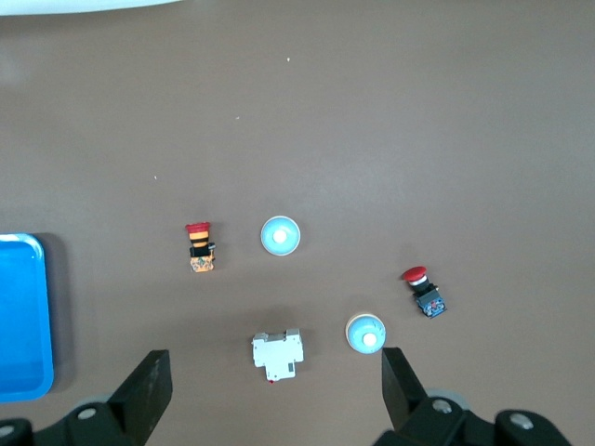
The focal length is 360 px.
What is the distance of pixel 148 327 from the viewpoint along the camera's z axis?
1.946ft

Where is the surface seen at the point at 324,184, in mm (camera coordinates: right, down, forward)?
(41, -66, 592)

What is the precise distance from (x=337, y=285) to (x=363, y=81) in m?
0.339

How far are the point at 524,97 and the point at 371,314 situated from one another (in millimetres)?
441

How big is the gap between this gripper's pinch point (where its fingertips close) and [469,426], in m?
0.087

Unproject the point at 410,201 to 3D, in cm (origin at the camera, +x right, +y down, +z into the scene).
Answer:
(18.2, -3.8, 59.2)

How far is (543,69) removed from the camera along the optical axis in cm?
58.9

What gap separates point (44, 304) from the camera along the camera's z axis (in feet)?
1.832

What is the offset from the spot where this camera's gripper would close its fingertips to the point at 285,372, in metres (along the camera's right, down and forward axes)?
(-0.011, 0.171, 0.396)

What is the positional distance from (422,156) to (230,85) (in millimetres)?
337

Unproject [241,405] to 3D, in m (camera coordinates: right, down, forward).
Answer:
(-0.097, 0.302, 0.596)

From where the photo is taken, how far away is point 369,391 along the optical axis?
1.958 ft

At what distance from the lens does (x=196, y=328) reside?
59.4 centimetres

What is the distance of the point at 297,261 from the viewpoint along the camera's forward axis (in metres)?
0.594

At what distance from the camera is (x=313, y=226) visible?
59.3 cm

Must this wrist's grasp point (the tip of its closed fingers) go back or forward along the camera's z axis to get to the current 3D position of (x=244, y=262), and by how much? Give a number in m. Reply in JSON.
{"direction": "forward", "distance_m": 0.430}

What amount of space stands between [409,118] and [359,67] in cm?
11.8

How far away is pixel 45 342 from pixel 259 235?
37.4 cm

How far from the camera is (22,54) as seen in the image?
0.587 m

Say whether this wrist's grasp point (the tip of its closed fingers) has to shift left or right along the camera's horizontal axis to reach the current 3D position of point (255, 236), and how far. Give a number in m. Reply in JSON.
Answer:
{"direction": "left", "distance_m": 0.062}

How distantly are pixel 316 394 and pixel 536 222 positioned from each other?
1.525ft

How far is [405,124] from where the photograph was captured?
590 mm
